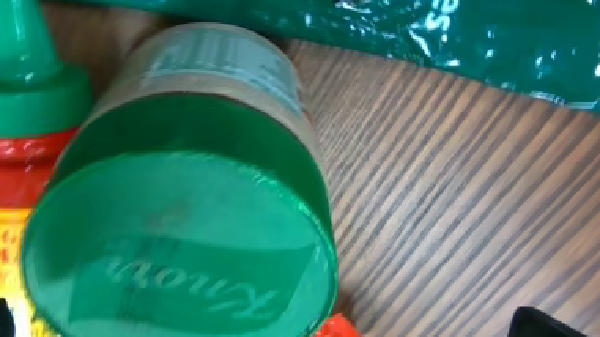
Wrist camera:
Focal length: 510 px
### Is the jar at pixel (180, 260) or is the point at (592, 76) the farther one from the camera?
The point at (592, 76)

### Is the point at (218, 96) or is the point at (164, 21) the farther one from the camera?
The point at (164, 21)

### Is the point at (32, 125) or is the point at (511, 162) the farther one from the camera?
The point at (511, 162)

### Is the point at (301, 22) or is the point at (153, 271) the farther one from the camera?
The point at (301, 22)

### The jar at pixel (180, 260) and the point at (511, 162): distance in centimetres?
14.6 cm

